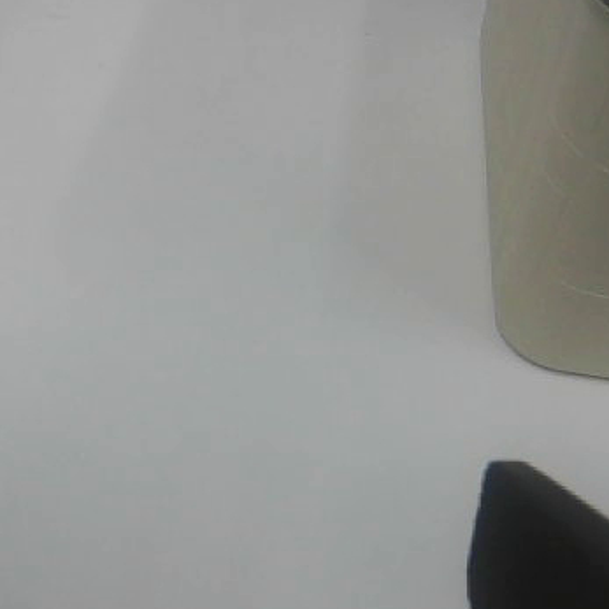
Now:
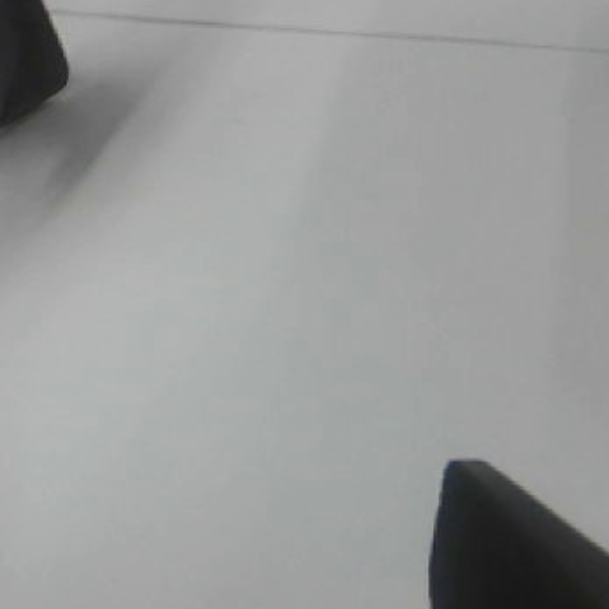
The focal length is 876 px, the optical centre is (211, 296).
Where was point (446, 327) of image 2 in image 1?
[250, 199]
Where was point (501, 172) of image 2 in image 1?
[305, 73]
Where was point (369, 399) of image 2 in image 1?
[178, 257]
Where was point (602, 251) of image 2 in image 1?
[386, 141]
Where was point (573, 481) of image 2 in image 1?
[350, 322]
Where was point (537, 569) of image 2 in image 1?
on the gripper
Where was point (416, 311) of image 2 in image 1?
[225, 185]
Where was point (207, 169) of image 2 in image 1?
[32, 55]
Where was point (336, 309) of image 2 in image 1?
[151, 182]
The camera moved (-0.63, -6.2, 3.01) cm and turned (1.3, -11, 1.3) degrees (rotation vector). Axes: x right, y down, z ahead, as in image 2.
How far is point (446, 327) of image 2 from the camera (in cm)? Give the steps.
Match in image 1: (250, 199)
Lens distortion: small
With the camera's turn undone = (250, 199) rotated by (-1.3, 11, -1.3) degrees = (420, 214)
Shift in y = 214 - 327 = -113 px
Pixels from centre = 214 - 296 = -82 px
Depth = (focal length * move down - pixels from centre * move ahead) / shift = (876 * (-6.2) - (-82) * 3.01) / (-113) = (-5431.2 - (-246.82)) / (-113) = -5184.38 / (-113) = 45.9 cm
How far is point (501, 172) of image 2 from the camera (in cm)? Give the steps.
Match in image 1: (305, 73)
Lens distortion: small
With the camera's turn undone = (305, 73) rotated by (-1.3, 11, -1.3) degrees = (475, 82)
Shift in y = 82 - 172 = -90 px
Pixels from centre = 82 - 296 = -214 px
Depth = (focal length * move down - pixels from centre * move ahead) / shift = (876 * (-6.2) - (-214) * 3.01) / (-90) = (-5431.2 - (-644.14)) / (-90) = -4787.06 / (-90) = 53.2 cm
